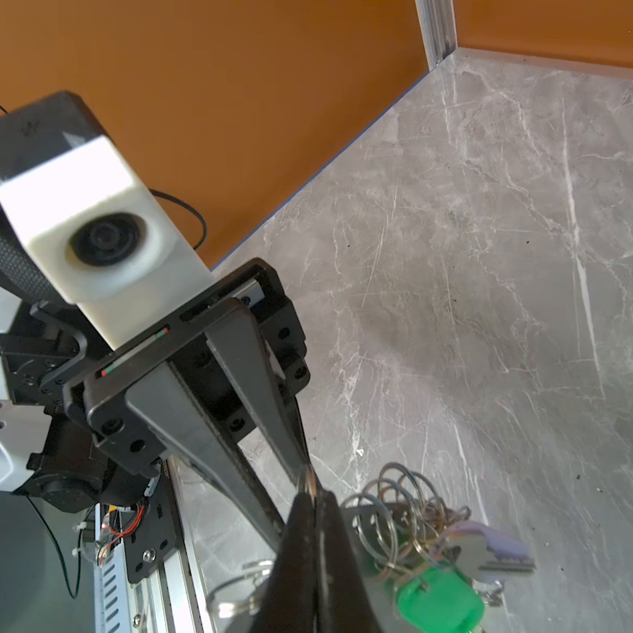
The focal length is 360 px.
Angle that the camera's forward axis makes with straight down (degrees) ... 42 deg
